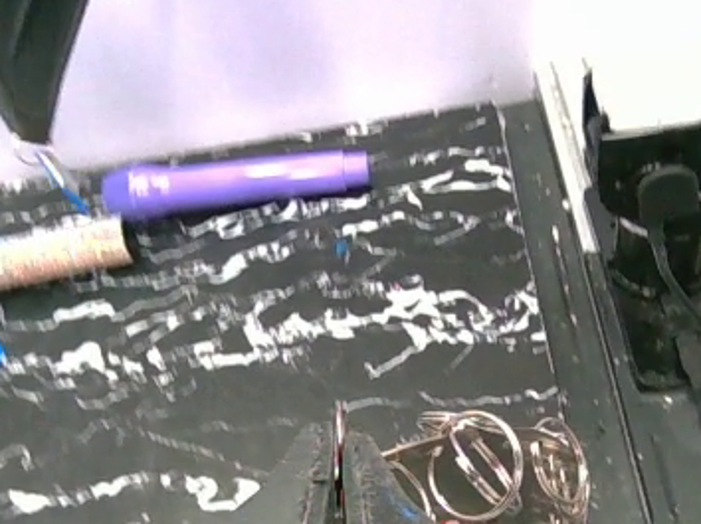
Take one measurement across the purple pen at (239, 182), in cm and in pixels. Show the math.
Actual size ≈ 23.1 cm
Endpoints: (103, 196), (369, 169)
Size in pixels = √((369 - 103)² + (196 - 169)²) = 267 px
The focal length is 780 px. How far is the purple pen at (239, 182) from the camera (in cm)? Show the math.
Distance = focal length × actual size / size in pixels = 780 × 23.1 / 267 = 67.5 cm
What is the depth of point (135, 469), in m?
0.521
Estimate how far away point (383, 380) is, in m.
0.529
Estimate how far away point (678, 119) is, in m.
0.420
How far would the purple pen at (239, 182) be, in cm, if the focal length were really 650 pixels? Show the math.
Distance = focal length × actual size / size in pixels = 650 × 23.1 / 267 = 56.2 cm
